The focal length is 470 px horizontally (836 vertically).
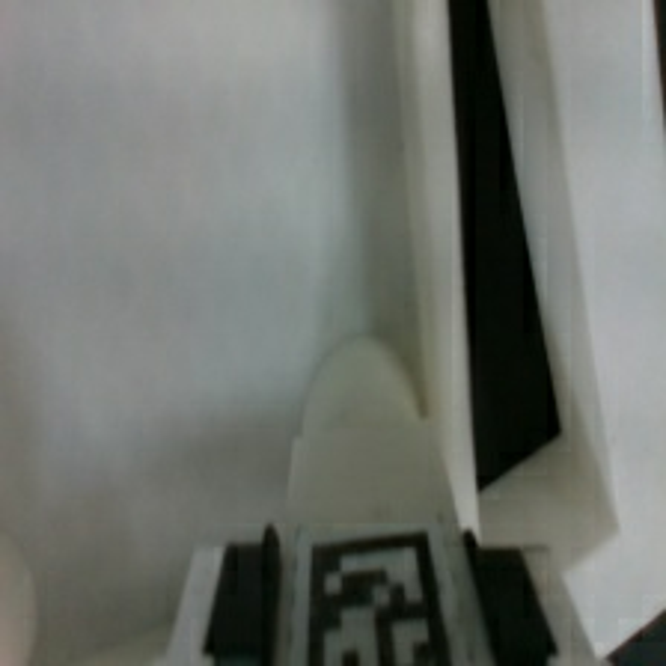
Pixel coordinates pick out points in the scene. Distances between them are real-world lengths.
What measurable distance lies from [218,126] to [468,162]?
0.206 ft

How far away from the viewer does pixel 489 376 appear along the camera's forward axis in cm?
13.4

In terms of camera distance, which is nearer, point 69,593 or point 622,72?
point 622,72

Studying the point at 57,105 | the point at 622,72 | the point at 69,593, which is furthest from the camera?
the point at 69,593

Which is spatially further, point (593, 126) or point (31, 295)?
point (31, 295)

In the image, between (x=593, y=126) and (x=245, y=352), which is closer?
(x=593, y=126)

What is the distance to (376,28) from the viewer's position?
11.5 cm

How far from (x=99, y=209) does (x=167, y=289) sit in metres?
0.020

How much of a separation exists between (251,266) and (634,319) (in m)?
0.092

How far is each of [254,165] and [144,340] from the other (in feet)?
0.134

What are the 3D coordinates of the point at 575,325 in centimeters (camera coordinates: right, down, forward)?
(5.4, 0.0, 10.7)

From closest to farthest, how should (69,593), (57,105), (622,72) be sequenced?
(622,72) → (57,105) → (69,593)

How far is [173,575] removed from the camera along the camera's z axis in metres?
0.142

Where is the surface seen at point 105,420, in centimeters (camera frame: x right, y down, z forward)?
(-6.5, 1.5, 13.2)

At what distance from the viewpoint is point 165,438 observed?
0.439 ft

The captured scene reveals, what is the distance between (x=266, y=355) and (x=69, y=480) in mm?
60

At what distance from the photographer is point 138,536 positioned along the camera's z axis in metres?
0.140

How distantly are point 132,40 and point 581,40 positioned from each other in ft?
0.326

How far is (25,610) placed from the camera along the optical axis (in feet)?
0.462

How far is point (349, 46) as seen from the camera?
116 mm

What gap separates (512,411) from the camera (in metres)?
0.136

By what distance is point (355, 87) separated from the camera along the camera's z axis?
0.118 m

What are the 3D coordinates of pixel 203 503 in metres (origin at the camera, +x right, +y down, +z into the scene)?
(-0.040, 0.029, 0.139)
